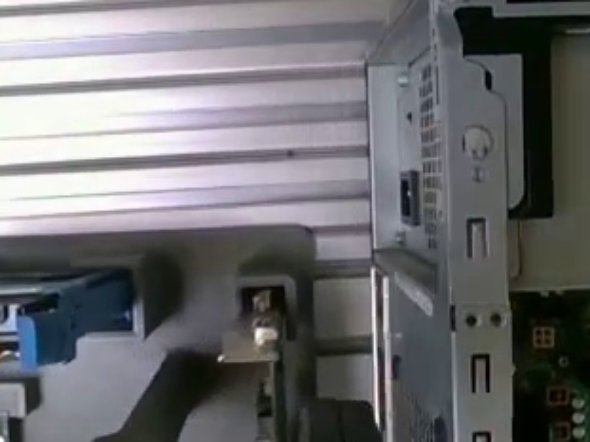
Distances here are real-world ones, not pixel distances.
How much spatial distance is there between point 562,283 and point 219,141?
0.658 feet

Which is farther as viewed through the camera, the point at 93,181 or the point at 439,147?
the point at 93,181

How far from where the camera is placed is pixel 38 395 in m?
0.37

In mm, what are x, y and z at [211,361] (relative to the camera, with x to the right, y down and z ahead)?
(-42, 70, 376)

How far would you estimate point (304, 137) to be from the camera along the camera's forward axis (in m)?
0.38

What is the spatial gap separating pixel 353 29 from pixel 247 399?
19.3cm

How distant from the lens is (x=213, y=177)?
37.7 centimetres

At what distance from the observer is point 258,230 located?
0.38 m

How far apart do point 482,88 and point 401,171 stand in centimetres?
14.0

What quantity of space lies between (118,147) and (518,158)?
22.5cm

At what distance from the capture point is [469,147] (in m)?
0.21

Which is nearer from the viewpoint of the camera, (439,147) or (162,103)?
(439,147)

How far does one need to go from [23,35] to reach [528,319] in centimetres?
28.7

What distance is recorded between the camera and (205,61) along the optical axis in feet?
1.23

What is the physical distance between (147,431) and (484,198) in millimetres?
139

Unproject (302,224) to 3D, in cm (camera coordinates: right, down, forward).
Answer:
(0.4, 0.2, 37.9)

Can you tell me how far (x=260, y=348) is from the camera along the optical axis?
0.27 m

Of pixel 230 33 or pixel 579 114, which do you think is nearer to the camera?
pixel 579 114

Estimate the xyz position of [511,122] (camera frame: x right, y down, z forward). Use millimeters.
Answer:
(60, -27, 209)

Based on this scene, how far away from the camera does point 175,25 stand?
1.223 ft

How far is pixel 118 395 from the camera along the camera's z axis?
374 mm
